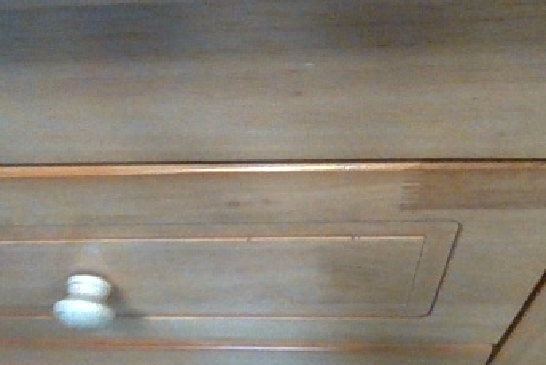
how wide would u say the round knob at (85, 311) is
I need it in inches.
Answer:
~0.7 inches
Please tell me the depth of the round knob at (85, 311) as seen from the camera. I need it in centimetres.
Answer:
~25.1 centimetres
